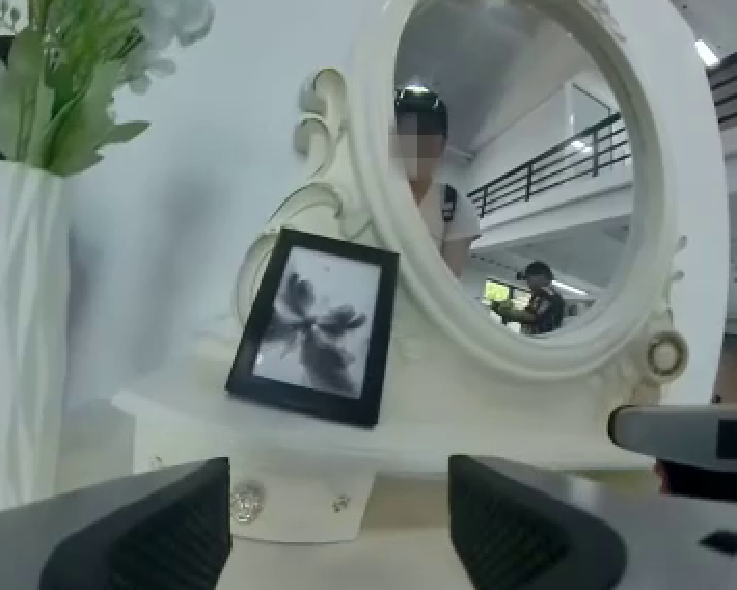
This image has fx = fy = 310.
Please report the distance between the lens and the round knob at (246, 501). Estimated at 17.0 cm.
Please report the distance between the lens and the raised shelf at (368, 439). Estimated at 20.2 cm.
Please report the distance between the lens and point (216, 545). Estimated at 6.7 cm.
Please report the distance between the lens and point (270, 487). Estimated at 17.6 cm.
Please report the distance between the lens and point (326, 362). Estimated at 23.3 cm.
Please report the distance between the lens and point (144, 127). Estimated at 13.8 cm.
